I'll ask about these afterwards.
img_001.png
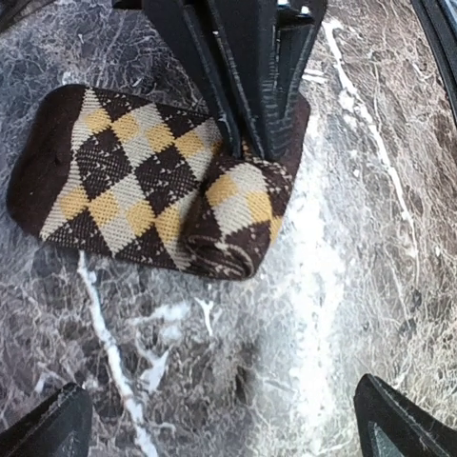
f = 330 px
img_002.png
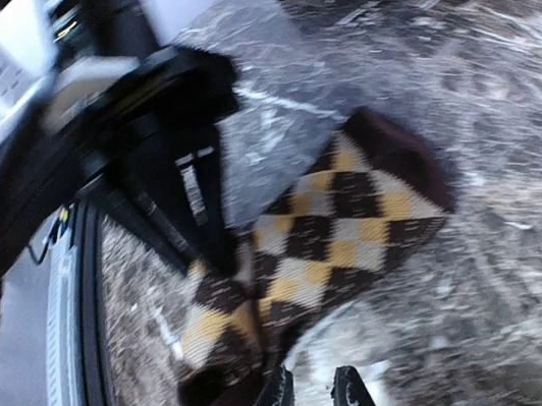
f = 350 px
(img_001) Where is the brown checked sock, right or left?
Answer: Left
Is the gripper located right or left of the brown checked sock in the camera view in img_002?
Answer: Left
